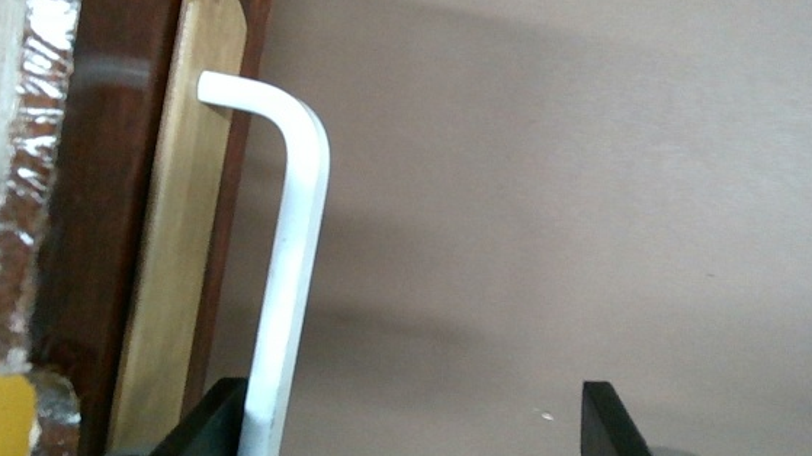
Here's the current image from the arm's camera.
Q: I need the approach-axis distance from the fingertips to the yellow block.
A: about 12 millimeters
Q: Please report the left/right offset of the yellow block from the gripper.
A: left: 130 millimeters
